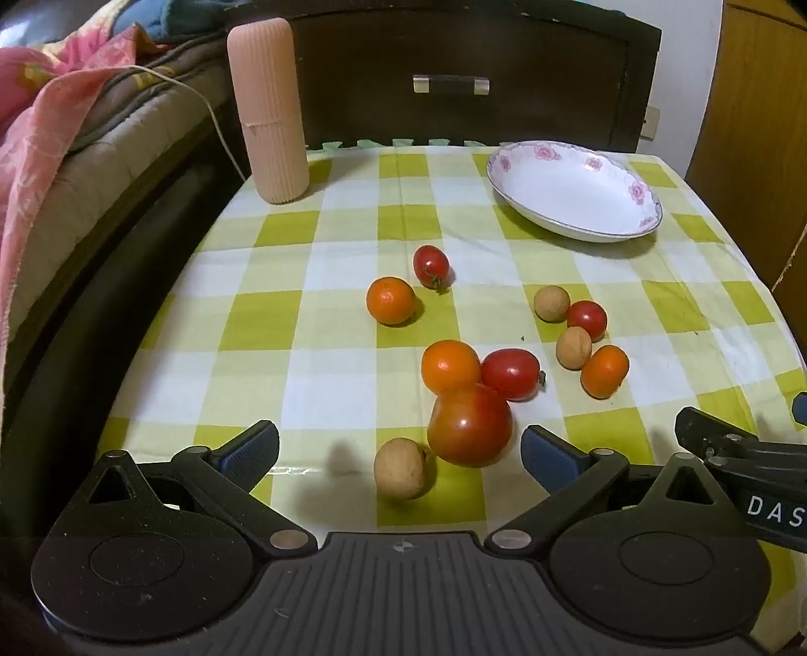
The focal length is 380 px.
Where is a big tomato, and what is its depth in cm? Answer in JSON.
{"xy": [469, 431], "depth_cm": 17.3}
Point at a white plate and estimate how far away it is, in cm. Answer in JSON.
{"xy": [570, 189], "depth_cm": 35.3}
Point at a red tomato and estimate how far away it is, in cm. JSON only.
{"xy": [514, 372], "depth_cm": 20.6}
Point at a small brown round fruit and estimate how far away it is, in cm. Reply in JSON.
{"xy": [550, 302], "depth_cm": 24.6}
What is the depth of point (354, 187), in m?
0.372
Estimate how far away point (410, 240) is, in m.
0.314
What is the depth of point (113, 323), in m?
0.230
